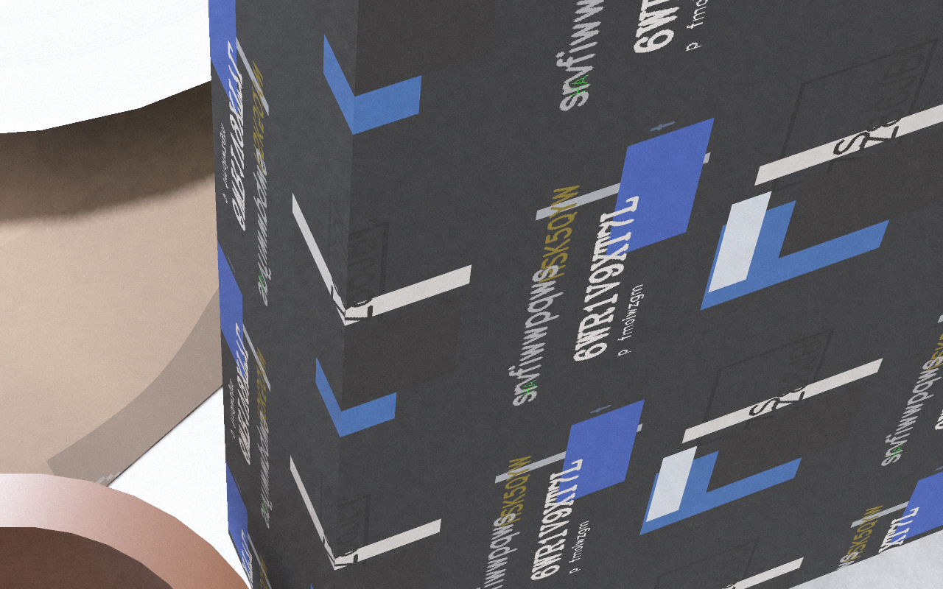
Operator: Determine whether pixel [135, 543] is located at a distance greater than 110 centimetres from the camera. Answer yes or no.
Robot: No
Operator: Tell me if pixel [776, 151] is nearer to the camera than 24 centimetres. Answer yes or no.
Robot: No
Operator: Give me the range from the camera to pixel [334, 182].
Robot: 34.3 centimetres
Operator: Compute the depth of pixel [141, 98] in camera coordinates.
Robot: 55.8 centimetres
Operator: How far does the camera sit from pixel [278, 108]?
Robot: 36.1 centimetres
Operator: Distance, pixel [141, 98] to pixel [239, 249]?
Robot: 14.3 centimetres
